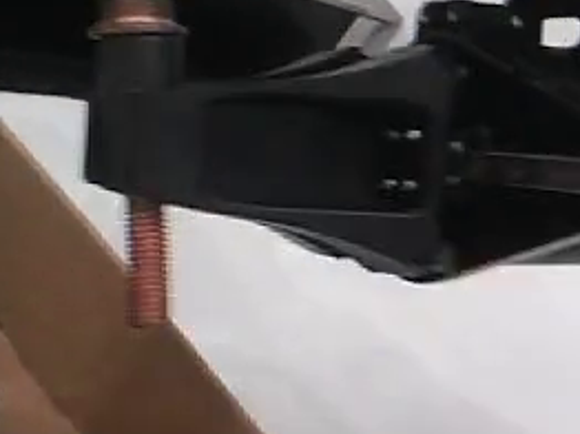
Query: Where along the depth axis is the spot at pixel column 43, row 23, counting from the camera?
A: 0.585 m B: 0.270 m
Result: A
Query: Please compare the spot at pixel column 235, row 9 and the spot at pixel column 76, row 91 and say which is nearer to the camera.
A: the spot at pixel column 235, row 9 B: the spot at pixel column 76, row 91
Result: B
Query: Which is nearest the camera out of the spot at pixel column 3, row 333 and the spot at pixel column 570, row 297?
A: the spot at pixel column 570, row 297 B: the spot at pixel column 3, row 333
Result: B
